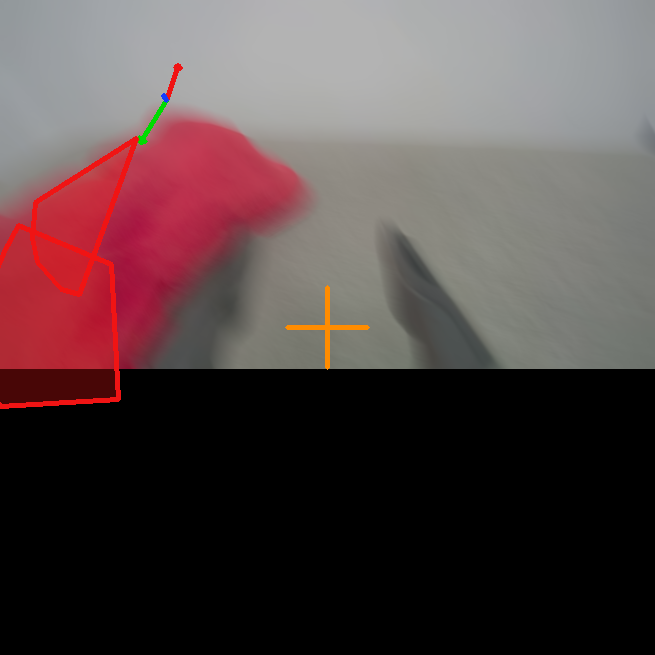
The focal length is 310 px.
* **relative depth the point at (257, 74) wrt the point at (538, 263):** 0.347 metres
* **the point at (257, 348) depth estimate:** 0.181 metres
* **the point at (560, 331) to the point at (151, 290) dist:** 0.234 metres
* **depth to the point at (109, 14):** 0.544 metres
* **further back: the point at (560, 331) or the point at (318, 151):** the point at (318, 151)
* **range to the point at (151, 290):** 0.180 metres
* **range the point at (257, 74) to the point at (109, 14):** 0.305 metres
